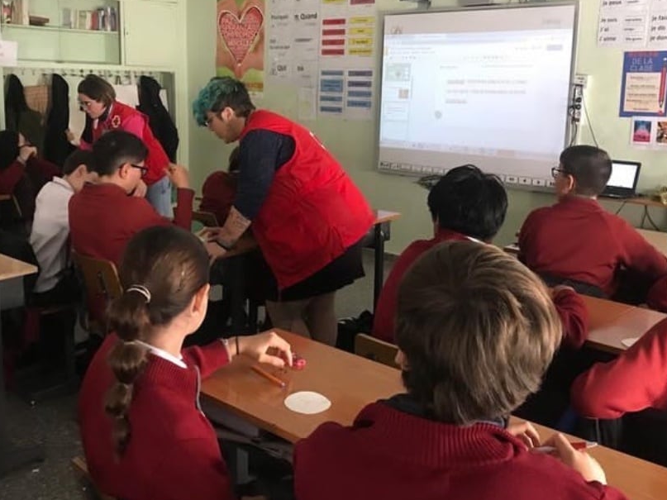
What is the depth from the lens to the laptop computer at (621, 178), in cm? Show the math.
Edge pixels: (626, 160), (617, 198)
Actual size parallel to the image plane ≈ 22.1 cm
Size in the image = √((626 − 617)² + (198 − 160)²) = 39 px
Focal length ≈ 790 px
Distance = focal length × actual size / size in the image = 790 × 22.1 / 39 = 447.7 cm
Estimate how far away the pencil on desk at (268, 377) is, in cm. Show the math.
Edge pixels: (251, 366), (285, 386)
Actual size parallel to the image plane ≈ 9.5 cm
Size in the image = √((285 − 251)² + (386 − 366)²) = 39 px
Distance = focal length × actual size / size in the image = 790 × 9.5 / 39 = 192.4 cm
